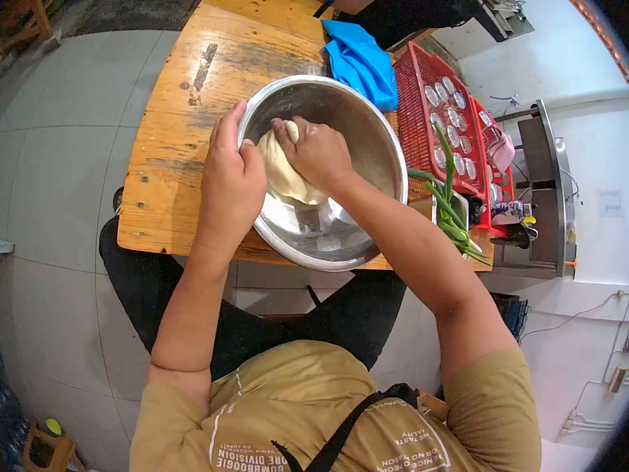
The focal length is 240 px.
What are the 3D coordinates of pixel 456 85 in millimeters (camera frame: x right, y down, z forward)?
(443, -452, 532)

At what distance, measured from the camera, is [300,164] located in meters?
0.329

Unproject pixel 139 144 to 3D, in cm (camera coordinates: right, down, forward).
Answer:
(-25.1, -13.5, 26.5)

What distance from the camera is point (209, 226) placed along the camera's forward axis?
202 millimetres

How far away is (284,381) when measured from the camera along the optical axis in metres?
0.298

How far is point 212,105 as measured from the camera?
318mm

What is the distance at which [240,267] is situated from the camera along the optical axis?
912mm

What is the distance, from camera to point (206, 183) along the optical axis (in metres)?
0.207

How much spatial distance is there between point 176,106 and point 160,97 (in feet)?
0.111

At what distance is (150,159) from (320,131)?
24.9cm

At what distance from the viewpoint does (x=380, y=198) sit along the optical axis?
1.011 feet

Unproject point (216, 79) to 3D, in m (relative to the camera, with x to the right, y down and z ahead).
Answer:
(-0.160, -0.265, 0.319)

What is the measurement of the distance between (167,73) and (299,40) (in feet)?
0.952

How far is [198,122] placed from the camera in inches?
12.24

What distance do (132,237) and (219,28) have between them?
42.3 centimetres

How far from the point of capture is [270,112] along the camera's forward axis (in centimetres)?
32.4
